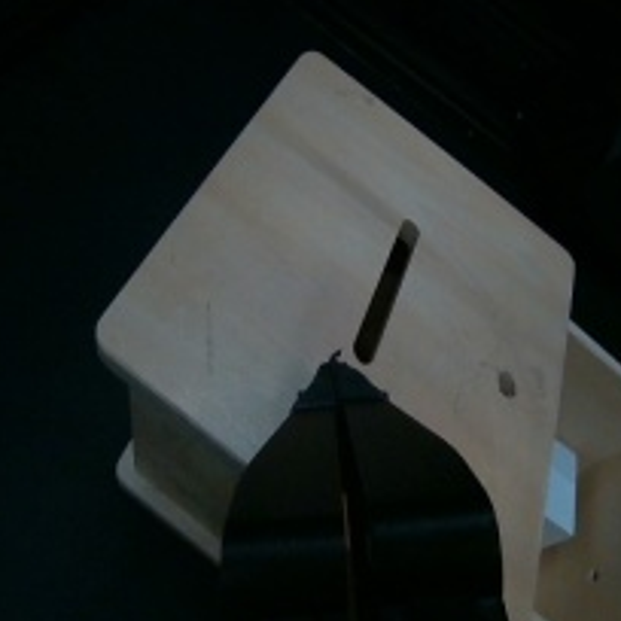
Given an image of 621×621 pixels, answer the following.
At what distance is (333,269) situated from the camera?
7.05 inches

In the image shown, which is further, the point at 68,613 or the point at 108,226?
the point at 108,226

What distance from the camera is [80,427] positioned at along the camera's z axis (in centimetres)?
23.0

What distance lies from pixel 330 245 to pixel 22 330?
165 mm

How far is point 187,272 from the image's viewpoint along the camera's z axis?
0.161 metres

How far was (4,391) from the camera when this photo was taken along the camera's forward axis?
0.747 ft

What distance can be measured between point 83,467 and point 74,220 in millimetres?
109

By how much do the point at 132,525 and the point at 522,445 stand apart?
6.70 inches

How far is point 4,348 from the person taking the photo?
0.235 m

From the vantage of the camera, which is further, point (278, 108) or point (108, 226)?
point (108, 226)

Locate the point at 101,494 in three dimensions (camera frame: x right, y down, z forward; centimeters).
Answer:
(-9.6, 6.4, 22.1)

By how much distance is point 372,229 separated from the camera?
0.193 metres

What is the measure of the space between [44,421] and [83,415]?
0.017m

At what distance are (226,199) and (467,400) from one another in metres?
0.105

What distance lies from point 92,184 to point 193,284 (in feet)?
0.535

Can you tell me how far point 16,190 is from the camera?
0.272 metres

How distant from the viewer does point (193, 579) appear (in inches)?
8.58

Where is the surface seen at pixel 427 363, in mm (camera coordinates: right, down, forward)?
(43, 15, 175)

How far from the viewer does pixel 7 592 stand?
19.7 cm

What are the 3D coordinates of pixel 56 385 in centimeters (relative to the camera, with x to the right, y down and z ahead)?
(-12.4, 2.7, 23.5)
